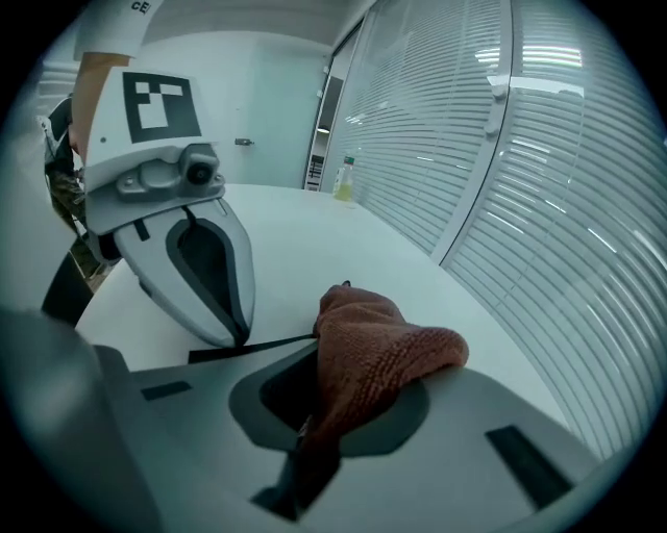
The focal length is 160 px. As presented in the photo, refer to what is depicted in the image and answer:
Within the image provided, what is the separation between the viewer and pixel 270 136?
1.41m

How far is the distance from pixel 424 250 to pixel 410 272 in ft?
0.65

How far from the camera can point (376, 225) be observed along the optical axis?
18.26 inches

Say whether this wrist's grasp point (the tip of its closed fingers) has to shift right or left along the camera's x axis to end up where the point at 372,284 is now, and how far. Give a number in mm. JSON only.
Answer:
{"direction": "right", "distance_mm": 64}

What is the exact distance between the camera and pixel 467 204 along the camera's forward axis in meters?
0.27

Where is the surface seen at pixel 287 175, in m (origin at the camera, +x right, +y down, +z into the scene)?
(-0.567, -1.067, 1.719)

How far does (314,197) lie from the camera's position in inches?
22.74

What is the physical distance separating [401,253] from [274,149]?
6.305ft

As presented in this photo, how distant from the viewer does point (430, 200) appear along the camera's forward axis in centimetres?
39.6

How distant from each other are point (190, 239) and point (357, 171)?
2.674 feet

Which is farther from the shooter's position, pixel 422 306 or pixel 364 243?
pixel 364 243

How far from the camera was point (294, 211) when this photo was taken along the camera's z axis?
0.40 metres

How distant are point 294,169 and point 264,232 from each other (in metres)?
1.81

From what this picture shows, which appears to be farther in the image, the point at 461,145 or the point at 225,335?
the point at 461,145

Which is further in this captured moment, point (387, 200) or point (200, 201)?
point (387, 200)

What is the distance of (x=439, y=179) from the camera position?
0.36 m

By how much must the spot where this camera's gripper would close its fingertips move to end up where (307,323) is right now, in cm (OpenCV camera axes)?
(-2.0, 0.9, 5.0)

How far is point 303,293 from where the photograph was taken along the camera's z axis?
0.614 ft

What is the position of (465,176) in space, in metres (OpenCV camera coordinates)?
(0.325, -0.216, 0.293)

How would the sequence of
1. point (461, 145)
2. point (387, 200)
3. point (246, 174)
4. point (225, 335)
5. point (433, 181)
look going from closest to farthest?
point (225, 335) → point (461, 145) → point (433, 181) → point (387, 200) → point (246, 174)

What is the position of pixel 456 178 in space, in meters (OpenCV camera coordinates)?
(0.317, -0.219, 0.315)

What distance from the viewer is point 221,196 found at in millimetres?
114

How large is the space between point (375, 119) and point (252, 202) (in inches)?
25.83

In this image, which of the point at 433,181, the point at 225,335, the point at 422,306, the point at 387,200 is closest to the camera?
the point at 225,335

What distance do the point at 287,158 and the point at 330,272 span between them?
1.93 metres

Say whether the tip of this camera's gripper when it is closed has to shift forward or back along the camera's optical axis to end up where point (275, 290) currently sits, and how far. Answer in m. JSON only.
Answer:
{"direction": "forward", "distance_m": 0.073}

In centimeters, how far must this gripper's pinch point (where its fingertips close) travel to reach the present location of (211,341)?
7.9
